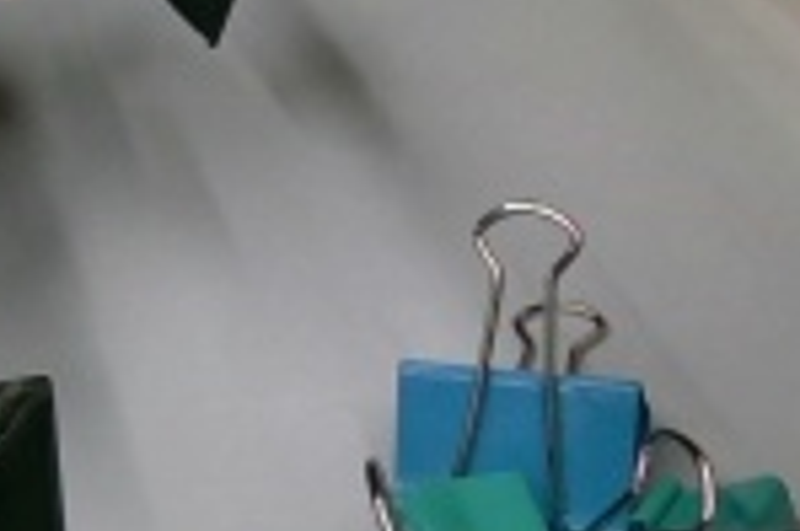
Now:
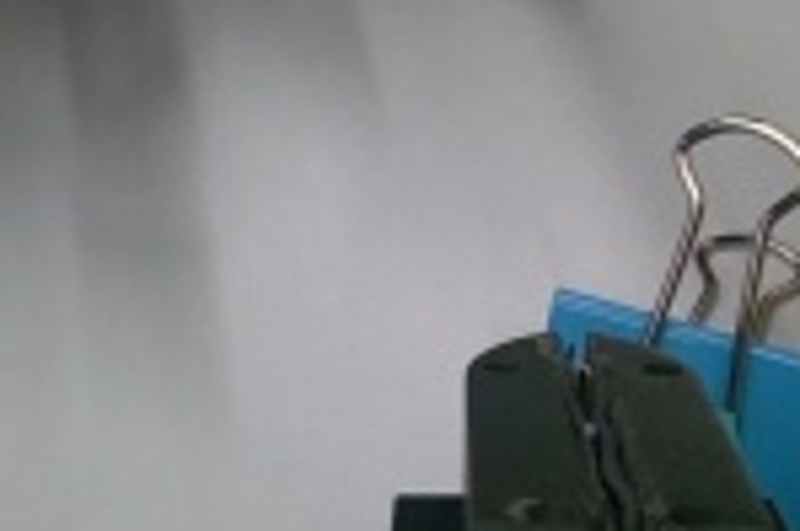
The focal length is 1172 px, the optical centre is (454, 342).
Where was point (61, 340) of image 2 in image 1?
out of view
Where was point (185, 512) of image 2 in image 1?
out of view
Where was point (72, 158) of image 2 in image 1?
out of view
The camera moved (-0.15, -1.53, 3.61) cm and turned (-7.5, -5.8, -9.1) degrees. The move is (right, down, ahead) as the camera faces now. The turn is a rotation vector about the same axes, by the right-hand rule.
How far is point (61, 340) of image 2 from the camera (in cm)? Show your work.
Same point in image 1: out of view, so can't triangulate
Depth by eye ≈ 19.8 cm
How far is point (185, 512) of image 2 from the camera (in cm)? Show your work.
Same point in image 1: out of view, so can't triangulate
Depth by eye ≈ 17.5 cm
